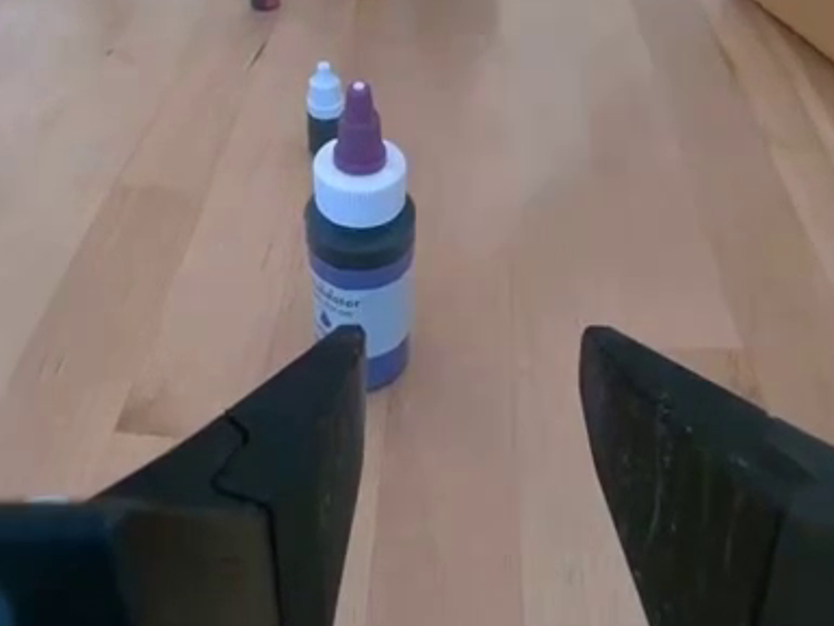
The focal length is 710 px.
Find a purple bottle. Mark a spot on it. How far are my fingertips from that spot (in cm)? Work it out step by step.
Where the fingertips would meet: pixel (483, 367), depth ≈ 10.9 cm
Purple bottle: pixel (362, 250), depth ≈ 20.7 cm
Forward = object depth - fingertip depth = 20.7 - 10.9 = 9.8 cm
Right of the fingertips ≈ -2.6 cm
Down from the fingertips ≈ -1.8 cm
Straight-line distance = √(forward² + right² + down²) = √(9.8² + (-2.6)² + (-1.8)²) = 10.3 cm
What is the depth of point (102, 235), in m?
0.305
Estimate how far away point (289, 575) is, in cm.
6.4
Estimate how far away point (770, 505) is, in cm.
6.2
